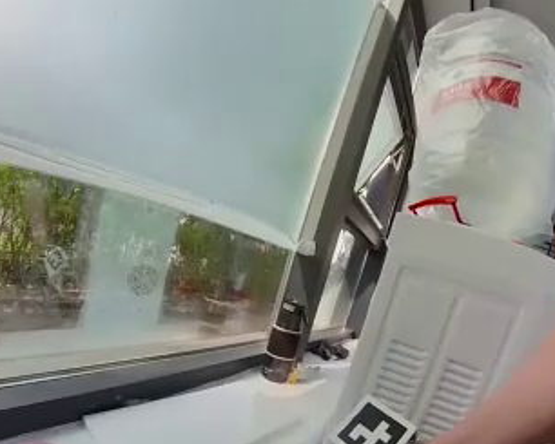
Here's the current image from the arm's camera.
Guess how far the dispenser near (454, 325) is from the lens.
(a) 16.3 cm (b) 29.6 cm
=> b
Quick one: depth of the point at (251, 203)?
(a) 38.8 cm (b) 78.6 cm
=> b
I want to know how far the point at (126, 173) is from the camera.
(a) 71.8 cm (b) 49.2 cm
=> b
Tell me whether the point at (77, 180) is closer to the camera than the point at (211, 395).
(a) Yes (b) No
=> a
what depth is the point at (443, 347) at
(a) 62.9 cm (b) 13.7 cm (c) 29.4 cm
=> c
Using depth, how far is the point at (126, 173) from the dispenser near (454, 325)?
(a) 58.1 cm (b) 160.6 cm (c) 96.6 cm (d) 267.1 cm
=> a
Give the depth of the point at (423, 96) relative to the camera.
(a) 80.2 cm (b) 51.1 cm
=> b
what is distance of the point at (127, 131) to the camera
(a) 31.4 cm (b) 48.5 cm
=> b
